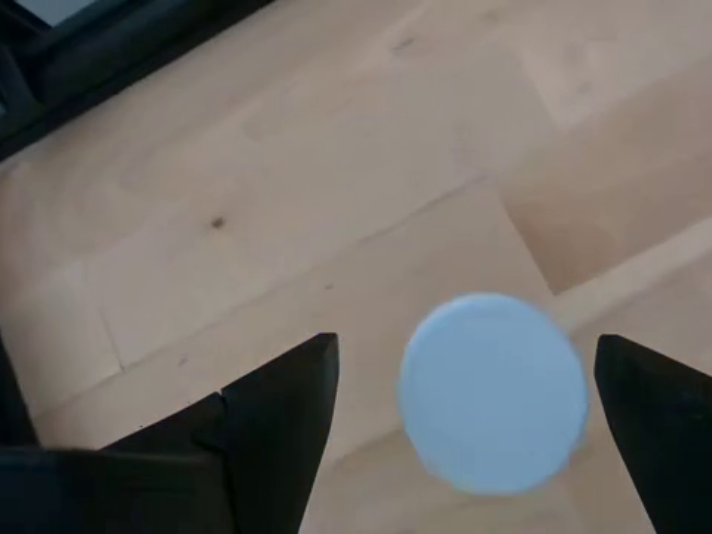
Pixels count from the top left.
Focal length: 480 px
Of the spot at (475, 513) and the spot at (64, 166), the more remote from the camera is the spot at (64, 166).
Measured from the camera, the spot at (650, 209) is 5.7 inches away.
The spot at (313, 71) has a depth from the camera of 6.9 inches.
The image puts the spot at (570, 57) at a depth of 6.1 inches.
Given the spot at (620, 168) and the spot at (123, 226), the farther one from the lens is the spot at (123, 226).
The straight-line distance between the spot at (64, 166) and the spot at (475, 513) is 7.5 inches.
